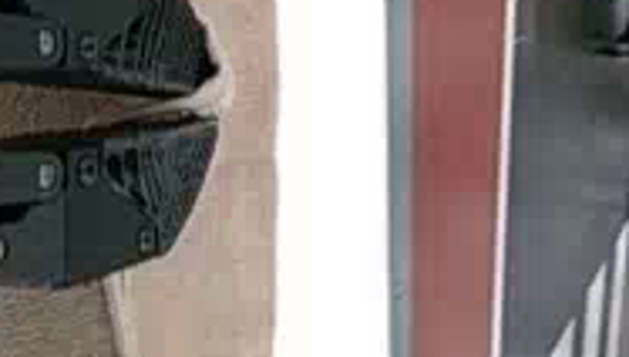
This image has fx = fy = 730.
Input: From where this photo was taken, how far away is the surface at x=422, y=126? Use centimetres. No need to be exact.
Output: The depth is 242 centimetres.
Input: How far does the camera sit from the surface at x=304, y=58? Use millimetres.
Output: It's about 449 millimetres away.
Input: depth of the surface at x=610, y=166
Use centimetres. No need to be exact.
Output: It's about 518 centimetres away.
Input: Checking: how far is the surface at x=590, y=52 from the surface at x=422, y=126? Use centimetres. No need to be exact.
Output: The distance is about 230 centimetres.
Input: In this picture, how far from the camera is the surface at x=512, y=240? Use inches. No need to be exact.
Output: Roughly 137 inches from the viewpoint.
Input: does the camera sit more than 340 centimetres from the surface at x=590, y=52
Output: yes
